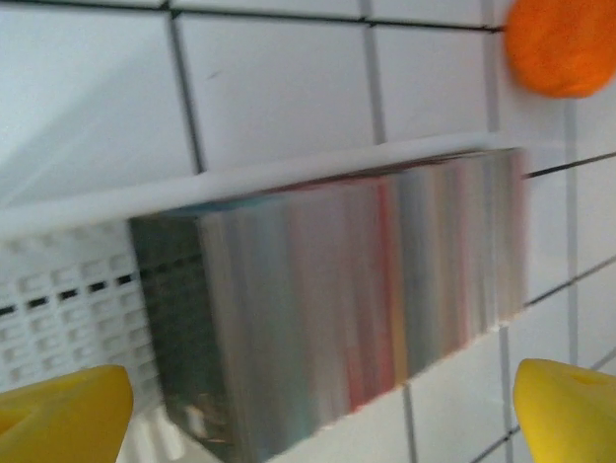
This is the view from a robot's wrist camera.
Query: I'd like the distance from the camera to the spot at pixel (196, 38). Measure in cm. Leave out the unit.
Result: 15.8
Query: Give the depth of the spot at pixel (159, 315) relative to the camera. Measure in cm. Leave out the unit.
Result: 14.3
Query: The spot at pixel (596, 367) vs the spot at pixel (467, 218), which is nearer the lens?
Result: spot at pixel (467, 218)
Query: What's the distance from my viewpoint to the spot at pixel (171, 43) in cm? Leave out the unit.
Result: 15.3
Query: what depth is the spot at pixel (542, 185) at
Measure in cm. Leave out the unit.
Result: 29.5
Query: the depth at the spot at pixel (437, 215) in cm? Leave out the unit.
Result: 15.6
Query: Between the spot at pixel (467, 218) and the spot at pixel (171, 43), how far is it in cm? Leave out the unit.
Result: 14.0
